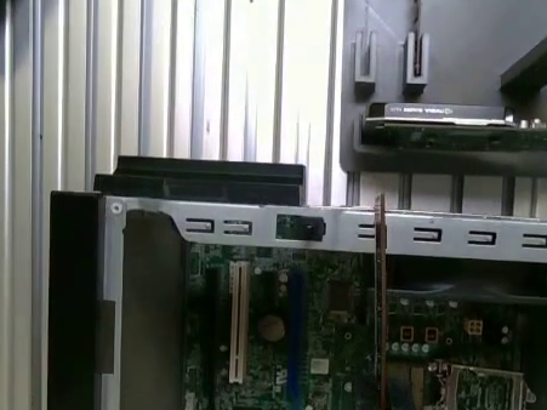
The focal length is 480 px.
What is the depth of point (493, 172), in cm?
36.0
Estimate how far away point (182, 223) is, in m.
0.19
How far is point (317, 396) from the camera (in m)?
0.36
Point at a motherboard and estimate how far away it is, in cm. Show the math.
Location: (281, 347)
Endpoints: (183, 351), (519, 356)
Size in pixels = √((519 - 183)² + (356 - 351)²) = 336 px
Actual size ≈ 24.9 cm
Distance = focal length × actual size / size in pixels = 480 × 24.9 / 336 = 35.6 cm
